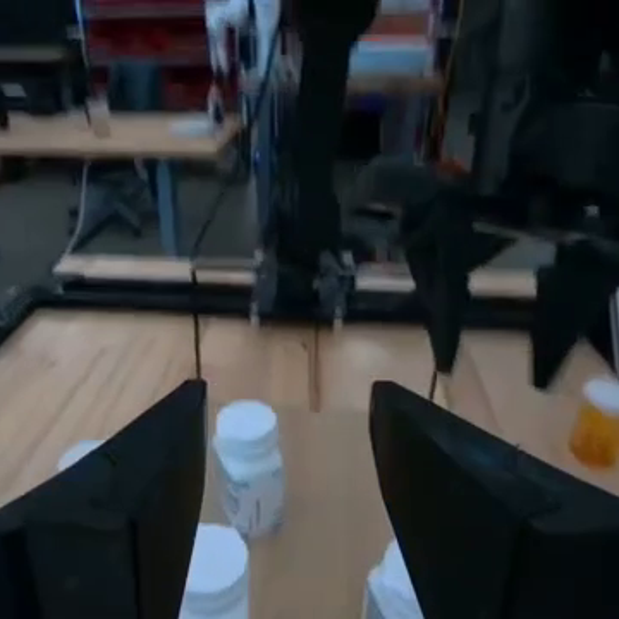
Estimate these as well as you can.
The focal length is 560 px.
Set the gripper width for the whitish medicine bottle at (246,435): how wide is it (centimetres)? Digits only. 3.9
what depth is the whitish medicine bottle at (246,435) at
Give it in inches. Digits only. 13.8
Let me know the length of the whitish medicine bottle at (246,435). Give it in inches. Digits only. 3.6
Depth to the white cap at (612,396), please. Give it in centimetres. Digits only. 47.5
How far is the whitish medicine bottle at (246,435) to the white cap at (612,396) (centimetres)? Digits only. 33.9
